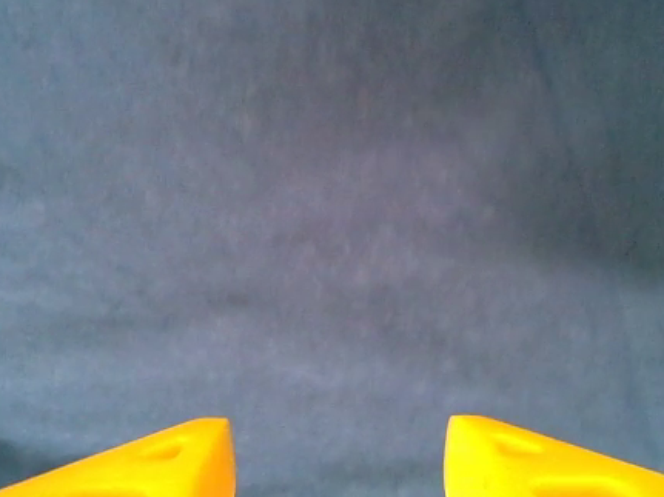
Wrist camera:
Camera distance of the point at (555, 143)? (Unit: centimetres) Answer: Approx. 10.3 centimetres
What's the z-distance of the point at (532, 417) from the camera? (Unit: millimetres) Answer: Approx. 130 millimetres
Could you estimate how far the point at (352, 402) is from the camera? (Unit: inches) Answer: Approx. 5.9 inches
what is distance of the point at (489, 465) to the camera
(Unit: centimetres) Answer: Approx. 7.4 centimetres
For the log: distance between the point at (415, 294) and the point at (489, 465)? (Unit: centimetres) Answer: Approx. 5.6 centimetres
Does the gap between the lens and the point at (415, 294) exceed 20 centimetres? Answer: No
